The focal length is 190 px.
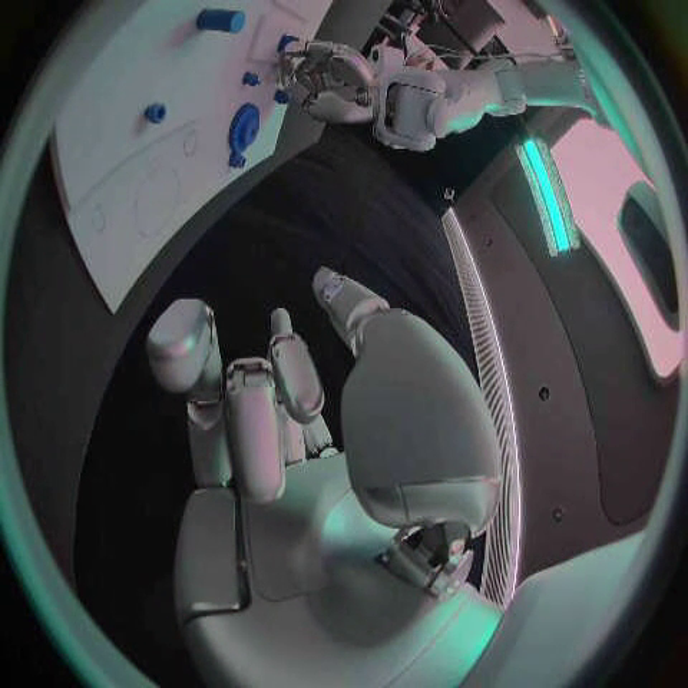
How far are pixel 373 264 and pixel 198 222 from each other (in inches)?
37.31

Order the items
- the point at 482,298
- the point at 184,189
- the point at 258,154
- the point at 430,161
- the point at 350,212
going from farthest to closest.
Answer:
the point at 430,161 > the point at 482,298 > the point at 350,212 > the point at 258,154 > the point at 184,189

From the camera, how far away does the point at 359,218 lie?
45.53 inches

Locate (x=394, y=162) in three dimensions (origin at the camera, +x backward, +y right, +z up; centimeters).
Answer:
(-224.4, 80.2, 207.6)

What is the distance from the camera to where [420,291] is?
4.171 ft

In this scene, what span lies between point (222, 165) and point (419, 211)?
7.744 ft

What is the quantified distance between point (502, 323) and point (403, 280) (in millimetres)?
1007

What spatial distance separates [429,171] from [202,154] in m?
3.13

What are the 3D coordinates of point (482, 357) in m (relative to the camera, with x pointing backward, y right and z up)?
(-1.353, 1.195, -0.093)

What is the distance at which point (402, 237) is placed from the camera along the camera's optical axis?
141.1 cm

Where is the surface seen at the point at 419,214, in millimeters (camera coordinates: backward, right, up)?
(-1935, 928, 1197)

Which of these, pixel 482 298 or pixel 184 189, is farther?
pixel 482 298

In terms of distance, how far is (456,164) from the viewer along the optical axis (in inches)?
79.35

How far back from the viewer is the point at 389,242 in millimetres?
1257

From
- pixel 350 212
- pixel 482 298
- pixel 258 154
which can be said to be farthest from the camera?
pixel 482 298

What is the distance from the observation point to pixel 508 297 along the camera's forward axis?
4.316 ft

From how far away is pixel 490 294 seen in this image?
4.900 feet

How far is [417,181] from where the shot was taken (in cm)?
235.7

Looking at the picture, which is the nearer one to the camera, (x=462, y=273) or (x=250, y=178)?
(x=250, y=178)

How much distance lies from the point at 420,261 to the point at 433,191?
181.6 centimetres

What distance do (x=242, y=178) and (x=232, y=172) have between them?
6.6 cm

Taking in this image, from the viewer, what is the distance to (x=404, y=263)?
4.192 ft

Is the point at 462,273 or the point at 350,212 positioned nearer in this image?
the point at 350,212
